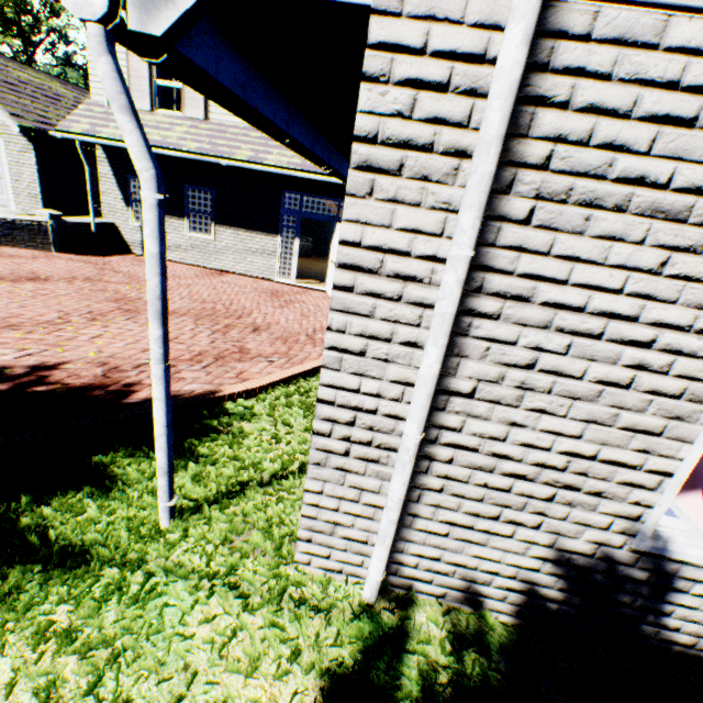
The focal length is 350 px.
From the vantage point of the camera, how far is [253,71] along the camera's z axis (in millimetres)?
2619

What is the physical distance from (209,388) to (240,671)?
10.9 ft

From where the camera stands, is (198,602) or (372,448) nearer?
(372,448)

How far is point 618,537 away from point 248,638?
7.95 feet

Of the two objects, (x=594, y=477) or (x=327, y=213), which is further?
(x=327, y=213)

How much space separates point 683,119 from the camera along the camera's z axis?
4.74ft

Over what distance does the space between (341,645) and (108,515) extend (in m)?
2.04

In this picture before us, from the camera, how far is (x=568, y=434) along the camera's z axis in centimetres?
200

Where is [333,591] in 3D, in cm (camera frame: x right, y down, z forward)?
(-13, 177, 259)

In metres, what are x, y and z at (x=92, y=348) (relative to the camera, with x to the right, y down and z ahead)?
(-3.83, -0.04, 5.20)

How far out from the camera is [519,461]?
6.89ft

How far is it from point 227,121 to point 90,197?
4.90 m

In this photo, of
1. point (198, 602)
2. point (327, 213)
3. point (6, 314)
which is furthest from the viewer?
point (327, 213)

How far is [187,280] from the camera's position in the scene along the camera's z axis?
1034cm

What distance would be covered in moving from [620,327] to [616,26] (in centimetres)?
125

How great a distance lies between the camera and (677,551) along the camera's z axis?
2148 millimetres

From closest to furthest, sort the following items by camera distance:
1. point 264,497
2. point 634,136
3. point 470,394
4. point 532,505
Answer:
point 634,136 < point 470,394 < point 532,505 < point 264,497

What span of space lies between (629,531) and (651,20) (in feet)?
8.44

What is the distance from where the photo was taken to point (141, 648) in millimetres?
2172

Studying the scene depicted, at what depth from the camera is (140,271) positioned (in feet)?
33.8

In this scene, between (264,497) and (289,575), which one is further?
(264,497)

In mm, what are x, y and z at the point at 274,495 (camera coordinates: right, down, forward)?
(-729, 1360, 3309)

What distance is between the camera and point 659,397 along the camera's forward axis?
1852mm
